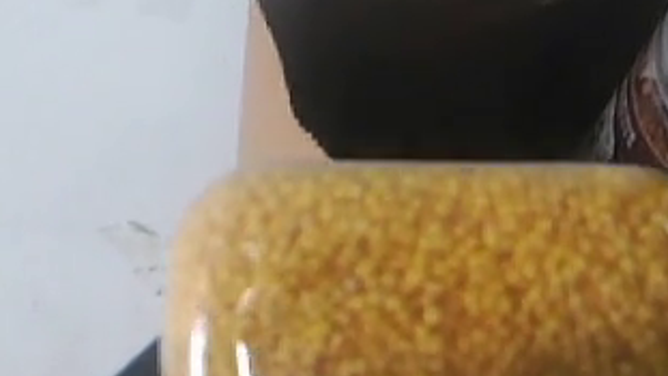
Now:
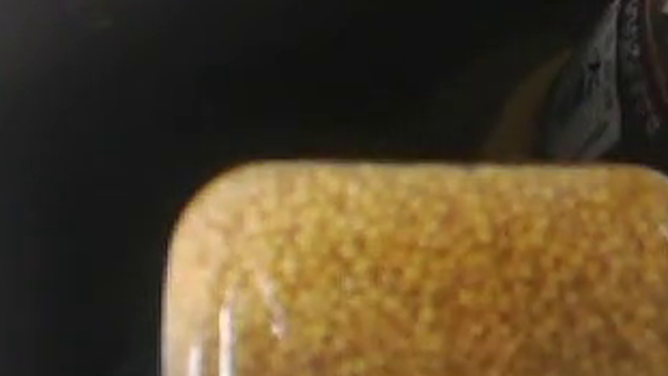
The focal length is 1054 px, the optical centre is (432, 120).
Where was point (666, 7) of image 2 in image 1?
[642, 75]
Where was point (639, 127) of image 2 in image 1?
[624, 142]
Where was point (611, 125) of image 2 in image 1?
[611, 149]
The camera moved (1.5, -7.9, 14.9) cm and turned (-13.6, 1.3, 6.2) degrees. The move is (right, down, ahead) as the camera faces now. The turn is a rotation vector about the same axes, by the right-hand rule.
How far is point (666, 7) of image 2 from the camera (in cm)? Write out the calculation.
Same point in image 1: (642, 75)
Lens distortion: small
Without the rotation = (642, 75) rotated by (13.6, -1.3, -6.2) degrees = (605, -204)
Parallax in y = -204 - 7 = -211 px
Pixels from centre = -204 - 120 = -324 px
Depth = (focal length * move down - pixels from centre * move ahead) / parallax = (1054 * (-7.9) - (-324) * 14.9) / (-211) = (-8326.6 - (-4827.6)) / (-211) = -3499 / (-211) = 16.6 cm
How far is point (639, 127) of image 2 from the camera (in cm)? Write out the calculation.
Same point in image 1: (624, 142)
Lens distortion: small
Without the rotation = (624, 142) rotated by (13.6, -1.3, -6.2) degrees = (591, -131)
Parallax in y = -131 - 127 = -258 px
Pixels from centre = -131 - 120 = -251 px
Depth = (focal length * move down - pixels from centre * move ahead) / parallax = (1054 * (-7.9) - (-251) * 14.9) / (-258) = (-8326.6 - (-3739.9)) / (-258) = -4586.7 / (-258) = 17.8 cm
